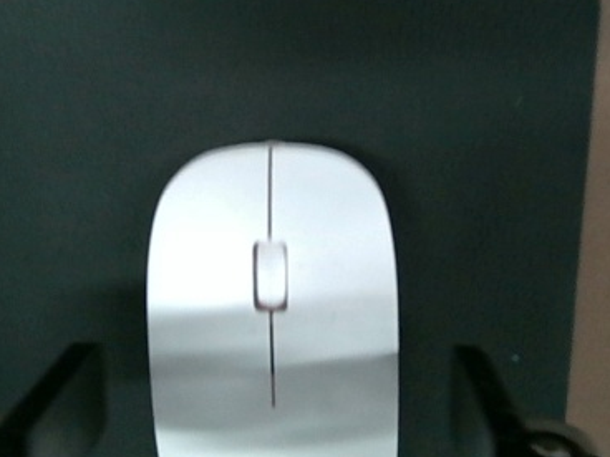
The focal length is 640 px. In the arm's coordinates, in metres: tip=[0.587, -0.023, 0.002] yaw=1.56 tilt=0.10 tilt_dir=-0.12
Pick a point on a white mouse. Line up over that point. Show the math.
White mouse: at (272, 327)
Going straight down, the gripper lands at: (276, 385)
Error right in the image ~ 0.000 m
Error up in the image ~ 0.021 m
Image right, in the arm's axes = (cos(yaw), sin(yaw)) = (cos(1.56), sin(1.56)) = (0.011, 1.000)
Image up, in the arm's axes = (-sin(yaw), cos(yaw)) = (-1.000, 0.011)
Move = error right * image right + error up * image up = 0.000 * (0.011, 1.000) + 0.021 * (-1.000, 0.011) = (-0.021, 0.000) m
New position = tip + move = (0.587, -0.023) + (-0.021, 0.000) = (0.566, -0.023) m
Distance to move = sqrt((-0.021)**2 + 0.000**2) = 0.021 m
Already lined up (within 0.02 m)? 0.021 >= 0.02, so no
